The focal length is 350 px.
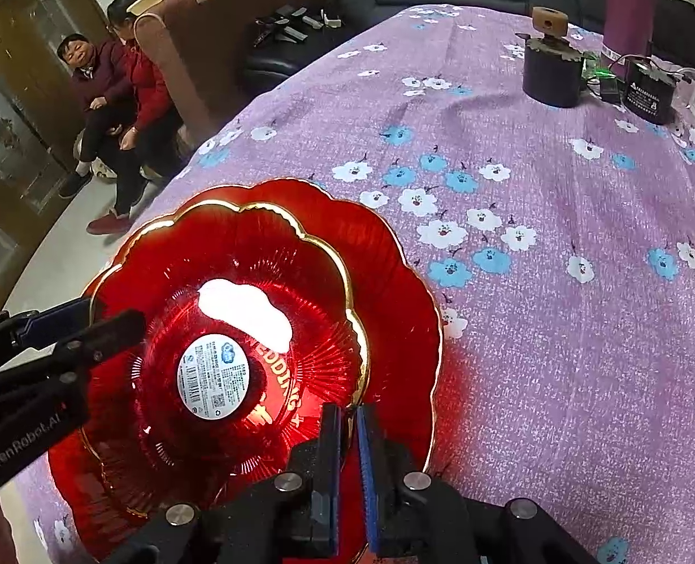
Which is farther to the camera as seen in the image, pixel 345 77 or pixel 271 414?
pixel 345 77

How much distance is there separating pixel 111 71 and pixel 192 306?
1965mm

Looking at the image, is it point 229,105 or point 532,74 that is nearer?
point 532,74

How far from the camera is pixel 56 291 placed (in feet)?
5.009

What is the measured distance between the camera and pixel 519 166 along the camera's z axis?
21.0 centimetres

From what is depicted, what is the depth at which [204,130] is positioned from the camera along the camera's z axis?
122.2 centimetres

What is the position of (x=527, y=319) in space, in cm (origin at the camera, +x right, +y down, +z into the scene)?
(9.0, 1.7, 15.6)

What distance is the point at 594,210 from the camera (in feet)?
0.595

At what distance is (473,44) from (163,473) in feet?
1.684

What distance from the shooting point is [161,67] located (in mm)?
955

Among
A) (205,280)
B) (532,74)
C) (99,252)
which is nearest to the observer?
(205,280)

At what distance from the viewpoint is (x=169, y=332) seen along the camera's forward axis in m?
0.173

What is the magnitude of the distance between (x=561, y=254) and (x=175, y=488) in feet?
0.791

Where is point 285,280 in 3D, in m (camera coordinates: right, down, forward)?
(-0.029, -0.001, 0.162)

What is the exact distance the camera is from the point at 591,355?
0.138 m

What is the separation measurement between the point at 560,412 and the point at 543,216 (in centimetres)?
11.6

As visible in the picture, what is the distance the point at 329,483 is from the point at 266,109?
320 millimetres

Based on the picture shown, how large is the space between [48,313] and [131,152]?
5.784ft

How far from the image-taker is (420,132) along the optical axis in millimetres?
244

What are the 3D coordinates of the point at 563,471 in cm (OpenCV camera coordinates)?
(9.6, 8.0, 11.4)

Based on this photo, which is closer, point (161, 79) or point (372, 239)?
point (372, 239)

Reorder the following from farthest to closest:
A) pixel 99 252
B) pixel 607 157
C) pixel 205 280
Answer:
pixel 99 252
pixel 607 157
pixel 205 280

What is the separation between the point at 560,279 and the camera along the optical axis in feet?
0.533
